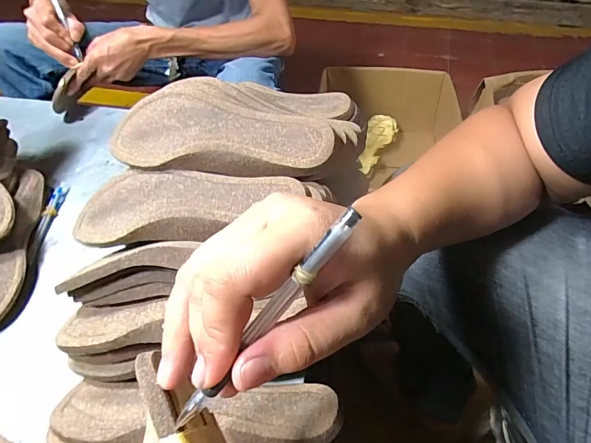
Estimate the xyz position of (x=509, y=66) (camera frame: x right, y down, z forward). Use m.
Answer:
(1.053, -0.763, 1.732)

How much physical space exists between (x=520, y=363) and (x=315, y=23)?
201.6cm

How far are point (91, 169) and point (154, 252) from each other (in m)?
0.345

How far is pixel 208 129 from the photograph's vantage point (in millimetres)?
380

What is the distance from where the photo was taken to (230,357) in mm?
180

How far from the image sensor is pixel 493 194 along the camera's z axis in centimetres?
31.8

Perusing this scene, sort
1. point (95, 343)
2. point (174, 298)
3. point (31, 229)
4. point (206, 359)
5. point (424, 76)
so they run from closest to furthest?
point (206, 359) → point (174, 298) → point (95, 343) → point (31, 229) → point (424, 76)

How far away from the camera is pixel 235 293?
170 mm

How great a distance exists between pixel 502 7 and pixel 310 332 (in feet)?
7.478

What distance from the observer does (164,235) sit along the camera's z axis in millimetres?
371

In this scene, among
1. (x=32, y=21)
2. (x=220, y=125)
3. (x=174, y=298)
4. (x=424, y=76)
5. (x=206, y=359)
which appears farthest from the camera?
(x=424, y=76)

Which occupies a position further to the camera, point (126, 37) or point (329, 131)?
point (126, 37)

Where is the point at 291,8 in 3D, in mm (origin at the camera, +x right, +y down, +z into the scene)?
(-17, -1158, 2039)

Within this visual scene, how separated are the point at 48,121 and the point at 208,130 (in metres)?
0.481

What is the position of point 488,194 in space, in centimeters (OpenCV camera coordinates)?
(16.8, -2.3, 31.6)

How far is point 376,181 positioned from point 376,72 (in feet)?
1.108

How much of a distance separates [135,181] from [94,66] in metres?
0.373

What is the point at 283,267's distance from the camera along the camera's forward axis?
7.01 inches

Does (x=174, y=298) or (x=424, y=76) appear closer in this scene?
(x=174, y=298)

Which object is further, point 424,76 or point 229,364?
point 424,76

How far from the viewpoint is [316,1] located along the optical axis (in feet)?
6.781

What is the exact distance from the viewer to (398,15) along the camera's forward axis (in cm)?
199.1

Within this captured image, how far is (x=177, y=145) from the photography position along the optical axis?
384mm
